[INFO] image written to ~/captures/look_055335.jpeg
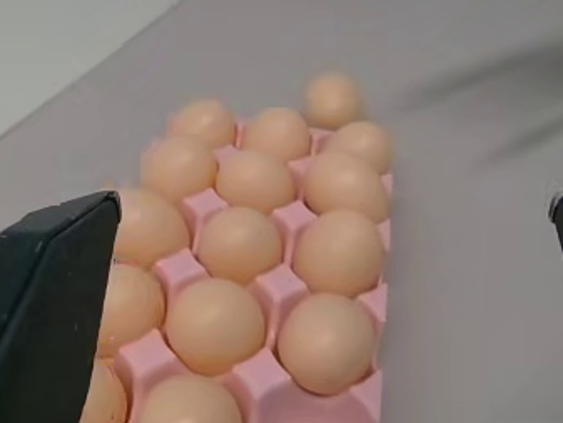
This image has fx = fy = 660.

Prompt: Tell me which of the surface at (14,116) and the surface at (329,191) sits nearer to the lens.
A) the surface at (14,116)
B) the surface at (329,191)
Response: B)

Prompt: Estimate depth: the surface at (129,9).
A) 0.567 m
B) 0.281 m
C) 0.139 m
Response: A)

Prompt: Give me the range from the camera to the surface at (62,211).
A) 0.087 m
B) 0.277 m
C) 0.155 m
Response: A)

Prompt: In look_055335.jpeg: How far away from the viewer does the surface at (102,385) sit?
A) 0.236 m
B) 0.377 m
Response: A)

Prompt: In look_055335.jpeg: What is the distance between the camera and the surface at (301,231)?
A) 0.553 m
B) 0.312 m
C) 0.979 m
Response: B)

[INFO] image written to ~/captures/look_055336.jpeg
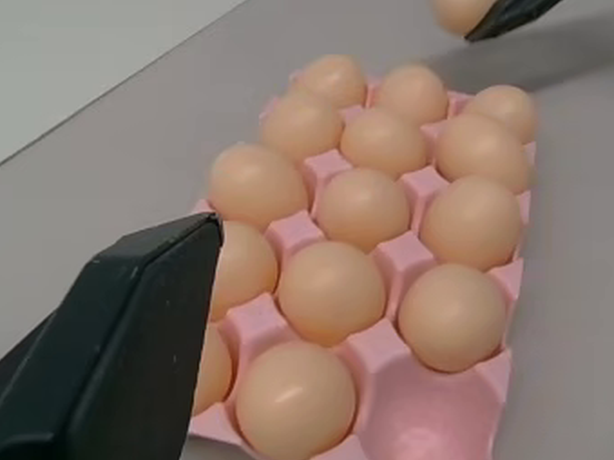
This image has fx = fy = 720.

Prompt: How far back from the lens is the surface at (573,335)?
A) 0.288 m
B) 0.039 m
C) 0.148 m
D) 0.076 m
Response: A)

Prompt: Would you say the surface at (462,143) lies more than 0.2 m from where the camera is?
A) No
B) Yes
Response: B)

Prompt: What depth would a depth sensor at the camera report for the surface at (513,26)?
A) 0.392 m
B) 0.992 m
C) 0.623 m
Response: A)

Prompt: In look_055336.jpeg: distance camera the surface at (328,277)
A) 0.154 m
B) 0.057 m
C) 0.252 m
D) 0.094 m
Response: C)

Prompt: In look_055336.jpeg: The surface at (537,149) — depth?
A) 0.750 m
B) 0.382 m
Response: B)

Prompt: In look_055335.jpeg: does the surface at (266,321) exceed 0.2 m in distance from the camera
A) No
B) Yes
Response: B)

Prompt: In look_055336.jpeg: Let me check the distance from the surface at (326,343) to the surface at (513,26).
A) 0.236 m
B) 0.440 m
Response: A)

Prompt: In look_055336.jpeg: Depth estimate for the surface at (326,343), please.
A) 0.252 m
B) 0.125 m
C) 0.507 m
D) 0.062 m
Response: A)

